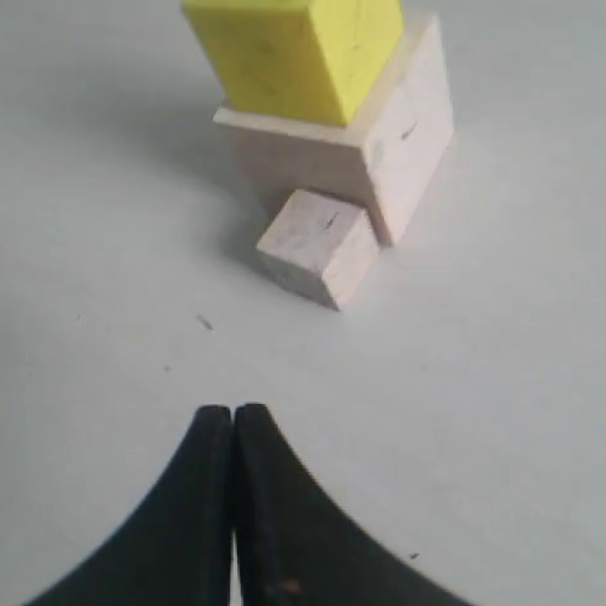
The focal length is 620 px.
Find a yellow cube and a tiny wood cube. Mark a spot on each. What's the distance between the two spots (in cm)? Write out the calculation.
Yellow cube: at (301, 59), depth ≈ 24.1 cm
Tiny wood cube: at (318, 249), depth ≈ 28.5 cm
Offset across the image ≈ 7.2 cm
Depth offset = 28.5 - 24.1 = 4.4 cm
Straight-line distance = √(offset across the image² + depth offset²) = √(7.2² + 4.4²) = 8.4 cm
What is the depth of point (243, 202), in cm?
37.5
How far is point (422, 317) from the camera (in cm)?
29.2
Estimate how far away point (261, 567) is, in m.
0.069
